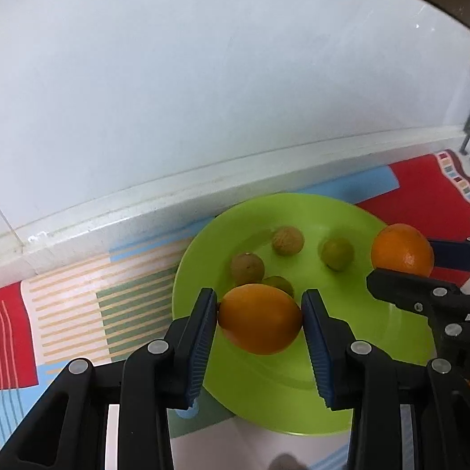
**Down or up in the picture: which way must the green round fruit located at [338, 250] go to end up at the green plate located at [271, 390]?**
down

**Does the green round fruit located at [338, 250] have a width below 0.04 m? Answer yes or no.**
yes

